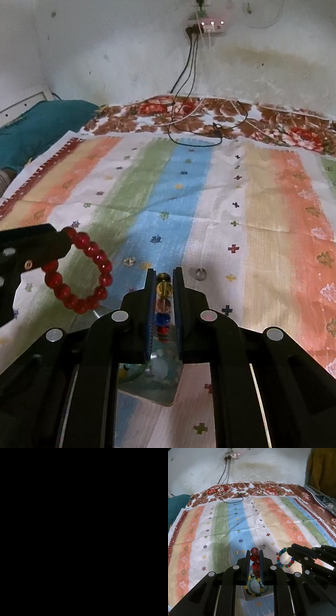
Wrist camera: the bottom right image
Question: How far apart, point to point, are the spot at pixel (284, 526) and the striped cloth at (240, 520)? A rough figure will do.
Answer: approx 11 inches

Question: Say whether the spot at pixel (276, 574) sits closer to the lens than the spot at pixel (222, 525) does.
Answer: Yep

Question: Range to the spot at pixel (284, 526)? A rough figure will do.
Answer: 18 inches, roughly.

Question: Report the depth value at the striped cloth at (240, 520). A rough figure will do.
Answer: It's about 19 inches away.

